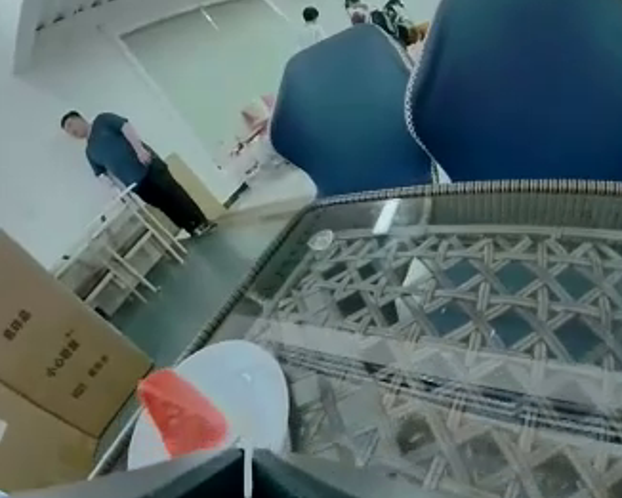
* **distance from the point at (411, 435) to the point at (56, 455) (millimeters):** 1659
* **far object the point at (466, 437) vs the point at (144, 191):** point at (144, 191)
* **farther one between the point at (56, 455) and the point at (71, 197):** point at (71, 197)
* **the point at (386, 371) z-depth (millimeters):** 187
